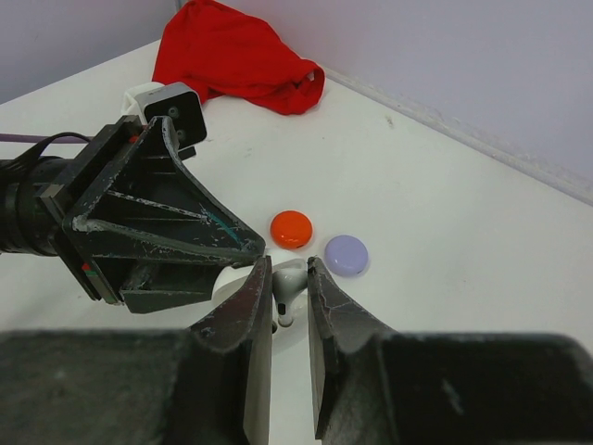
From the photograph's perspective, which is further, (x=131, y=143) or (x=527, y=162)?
(x=527, y=162)

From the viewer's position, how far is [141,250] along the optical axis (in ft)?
0.524

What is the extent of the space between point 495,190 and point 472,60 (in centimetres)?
18.4

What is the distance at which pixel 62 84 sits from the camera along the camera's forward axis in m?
0.561

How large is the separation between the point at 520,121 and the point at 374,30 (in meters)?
0.253

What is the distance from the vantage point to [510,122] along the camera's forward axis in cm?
51.8

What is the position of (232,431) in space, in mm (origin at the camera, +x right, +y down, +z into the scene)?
(-11, 34, 60)

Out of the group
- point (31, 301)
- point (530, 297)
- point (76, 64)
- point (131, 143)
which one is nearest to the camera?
point (131, 143)

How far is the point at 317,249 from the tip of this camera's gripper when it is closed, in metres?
0.271

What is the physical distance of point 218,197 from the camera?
17.81 inches

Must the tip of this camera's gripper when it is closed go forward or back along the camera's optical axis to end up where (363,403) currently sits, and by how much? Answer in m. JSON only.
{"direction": "back", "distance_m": 0.102}

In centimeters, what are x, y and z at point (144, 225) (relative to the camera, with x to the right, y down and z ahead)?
(-7.2, 0.1, 17.2)

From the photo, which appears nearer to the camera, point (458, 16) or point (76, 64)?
point (458, 16)

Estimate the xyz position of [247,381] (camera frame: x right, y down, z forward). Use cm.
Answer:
(-0.7, 2.3, 5.3)

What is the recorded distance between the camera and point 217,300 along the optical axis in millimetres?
159

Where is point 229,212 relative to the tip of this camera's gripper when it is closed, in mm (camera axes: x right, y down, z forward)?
(-31, -22, 28)

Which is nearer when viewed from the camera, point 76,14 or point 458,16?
point 458,16

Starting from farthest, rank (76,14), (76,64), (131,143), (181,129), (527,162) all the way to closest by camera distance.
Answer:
1. (76,64)
2. (76,14)
3. (527,162)
4. (181,129)
5. (131,143)

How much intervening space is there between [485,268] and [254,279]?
0.394m

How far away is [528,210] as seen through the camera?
49.6cm

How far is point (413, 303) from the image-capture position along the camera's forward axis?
1.279 feet

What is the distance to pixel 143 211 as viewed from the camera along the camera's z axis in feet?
0.566

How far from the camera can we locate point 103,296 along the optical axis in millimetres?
187

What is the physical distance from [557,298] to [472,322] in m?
0.119

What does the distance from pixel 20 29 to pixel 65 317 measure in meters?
0.462

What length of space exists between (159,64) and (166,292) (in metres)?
0.509

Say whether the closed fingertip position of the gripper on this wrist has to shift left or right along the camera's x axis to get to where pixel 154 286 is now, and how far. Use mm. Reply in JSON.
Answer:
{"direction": "left", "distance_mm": 69}
